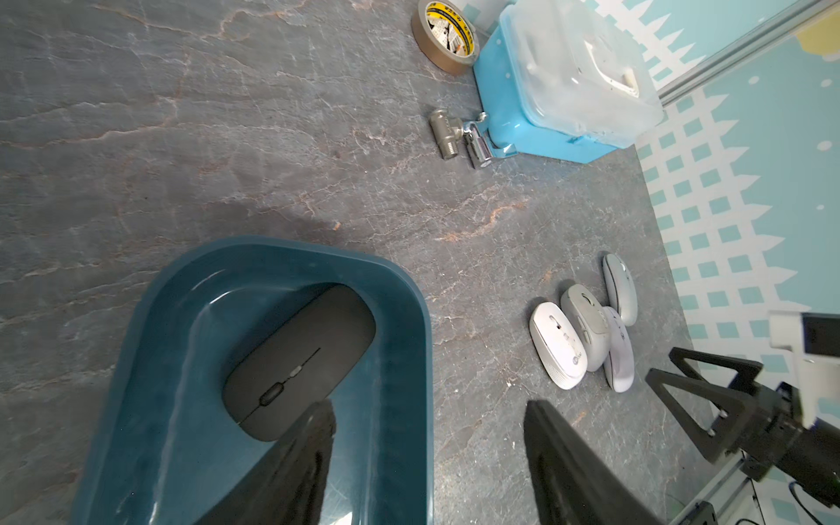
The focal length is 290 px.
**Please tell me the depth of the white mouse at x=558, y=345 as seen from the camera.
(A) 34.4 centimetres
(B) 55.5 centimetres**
A

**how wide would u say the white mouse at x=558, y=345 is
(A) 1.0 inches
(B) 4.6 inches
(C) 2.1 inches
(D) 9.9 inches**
C

